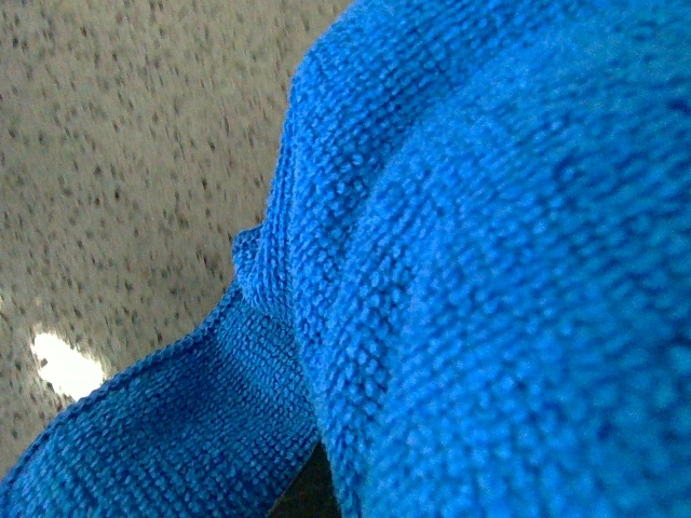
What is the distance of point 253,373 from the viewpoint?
0.10m

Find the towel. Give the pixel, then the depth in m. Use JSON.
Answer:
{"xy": [464, 271], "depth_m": 0.051}

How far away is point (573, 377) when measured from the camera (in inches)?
1.68

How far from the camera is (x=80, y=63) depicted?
0.395ft

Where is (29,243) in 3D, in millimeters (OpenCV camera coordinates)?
(-89, -6, 120)

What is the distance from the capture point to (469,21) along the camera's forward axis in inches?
2.59

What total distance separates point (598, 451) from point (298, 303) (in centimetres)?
4.6

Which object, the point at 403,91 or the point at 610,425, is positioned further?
the point at 403,91

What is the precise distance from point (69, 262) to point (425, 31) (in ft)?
0.36

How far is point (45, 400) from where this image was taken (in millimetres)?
117

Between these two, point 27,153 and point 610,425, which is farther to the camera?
point 27,153

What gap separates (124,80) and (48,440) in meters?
0.09

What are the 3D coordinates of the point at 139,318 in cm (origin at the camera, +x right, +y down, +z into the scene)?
(-5.6, 1.5, 11.6)

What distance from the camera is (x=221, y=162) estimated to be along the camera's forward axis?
0.12 metres

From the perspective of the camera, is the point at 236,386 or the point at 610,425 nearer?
the point at 610,425

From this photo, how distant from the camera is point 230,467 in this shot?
3.16 inches

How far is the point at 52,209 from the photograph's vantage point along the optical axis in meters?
0.12

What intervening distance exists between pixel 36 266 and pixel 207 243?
0.167 feet
